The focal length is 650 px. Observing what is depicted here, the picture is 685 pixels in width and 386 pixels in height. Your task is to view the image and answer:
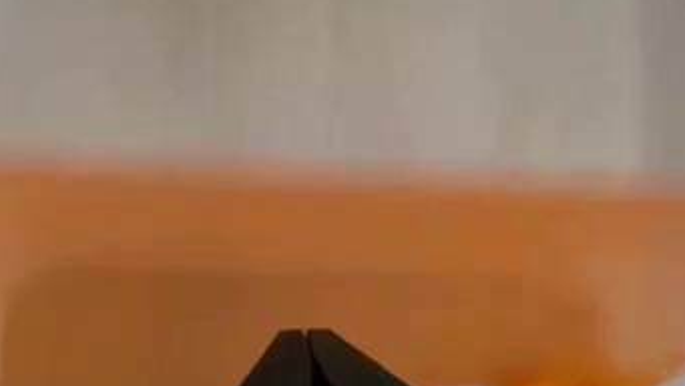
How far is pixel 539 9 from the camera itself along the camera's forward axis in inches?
8.14

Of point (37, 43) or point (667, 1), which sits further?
point (667, 1)

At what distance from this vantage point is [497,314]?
18.2cm

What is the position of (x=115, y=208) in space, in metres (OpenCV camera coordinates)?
(-0.060, 0.004, 0.164)

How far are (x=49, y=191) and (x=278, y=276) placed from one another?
0.06 meters

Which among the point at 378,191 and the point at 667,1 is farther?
the point at 667,1

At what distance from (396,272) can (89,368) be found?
85 millimetres

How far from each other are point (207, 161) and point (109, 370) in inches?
2.38

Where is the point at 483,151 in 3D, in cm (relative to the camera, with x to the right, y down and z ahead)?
(3.9, -1.1, 19.1)

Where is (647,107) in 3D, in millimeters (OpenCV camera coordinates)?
(88, -24, 207)

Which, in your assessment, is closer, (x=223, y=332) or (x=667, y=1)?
(x=223, y=332)

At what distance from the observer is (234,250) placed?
0.17m

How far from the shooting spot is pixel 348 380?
0.275ft

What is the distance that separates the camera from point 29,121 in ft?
0.54

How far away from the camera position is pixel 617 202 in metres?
0.20

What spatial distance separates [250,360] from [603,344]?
0.10 m

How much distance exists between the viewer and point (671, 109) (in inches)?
8.22

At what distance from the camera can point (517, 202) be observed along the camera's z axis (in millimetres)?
190

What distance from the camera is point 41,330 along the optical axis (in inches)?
6.01

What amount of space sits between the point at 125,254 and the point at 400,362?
3.08 inches

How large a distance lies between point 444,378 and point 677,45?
0.12m
